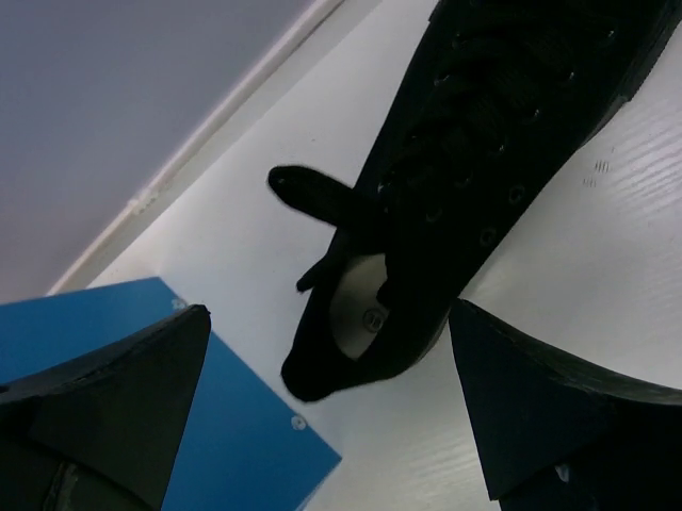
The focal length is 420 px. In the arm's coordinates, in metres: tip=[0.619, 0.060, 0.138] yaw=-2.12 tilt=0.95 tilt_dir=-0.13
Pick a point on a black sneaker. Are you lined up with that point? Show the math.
Black sneaker: pixel (443, 204)
Where the gripper would land if lowered vertically: (398, 293)
Error right in the picture ≈ 0.022 m
Error up in the picture ≈ 0.042 m
Picture right, in the arm's axes = (cos(yaw), sin(yaw)) = (cos(-2.12), sin(-2.12)) = (-0.522, -0.853)
Picture up, in the arm's axes = (-sin(yaw), cos(yaw)) = (0.853, -0.522)
Move = error right × picture right + error up × picture up = 0.022 × (-0.522, -0.853) + 0.042 × (0.853, -0.522) = (0.024, -0.041) m
Target = tip + move = (0.619, 0.060) + (0.024, -0.041) = (0.643, 0.019) m
Distance to move = √(0.024² + (-0.041)²) = 0.048 m
Lined up (within 0.02 m)? 0.048 ≥ 0.02, so no
